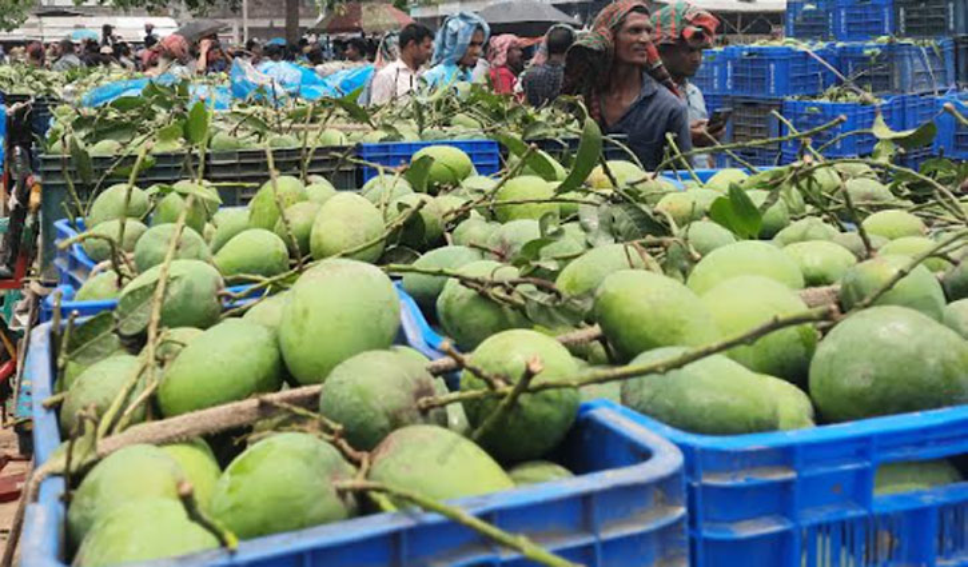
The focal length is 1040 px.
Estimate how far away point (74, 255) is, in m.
2.668
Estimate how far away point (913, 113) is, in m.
7.398
